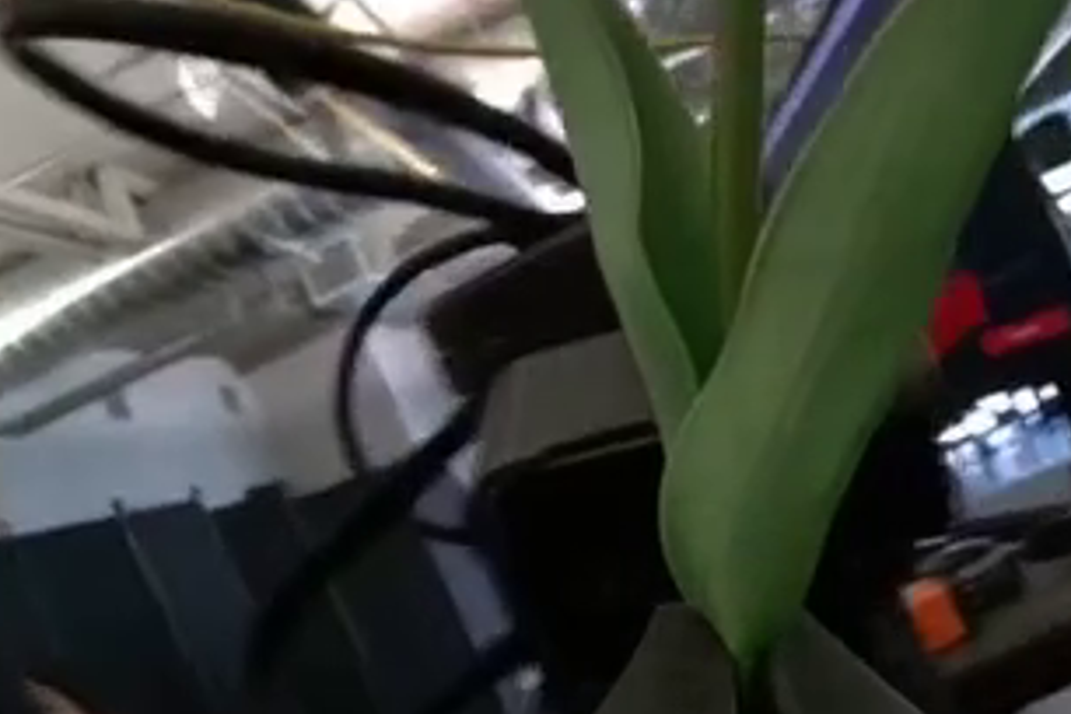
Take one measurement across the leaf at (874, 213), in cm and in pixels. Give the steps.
Real size: about 1.5 cm
Edge pixels: (791, 176), (950, 248)
Size in pixels = sqrt((950 - 791)^2 + (248 - 176)^2) = 175 px
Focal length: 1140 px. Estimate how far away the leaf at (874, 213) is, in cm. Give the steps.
Depth = focal length * real size / size in pixels = 1140 * 1.5 / 175 = 9.8 cm
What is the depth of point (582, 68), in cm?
11.1
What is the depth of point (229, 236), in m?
4.47
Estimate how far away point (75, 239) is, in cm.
407.8
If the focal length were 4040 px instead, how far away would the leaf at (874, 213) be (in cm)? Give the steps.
Depth = focal length * real size / size in pixels = 4040 * 1.5 / 175 = 34.6 cm
